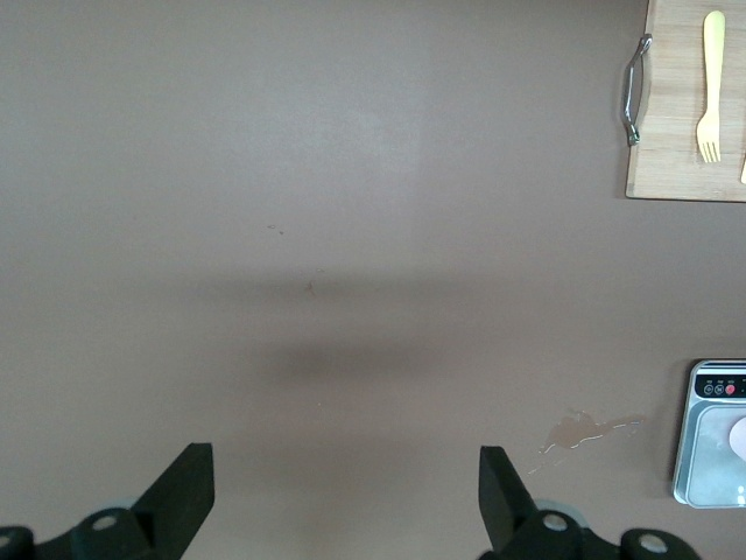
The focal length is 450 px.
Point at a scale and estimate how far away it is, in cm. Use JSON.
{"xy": [711, 467], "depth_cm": 57.9}
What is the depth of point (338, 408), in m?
0.566
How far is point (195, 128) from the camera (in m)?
0.495
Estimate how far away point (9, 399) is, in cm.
53.7
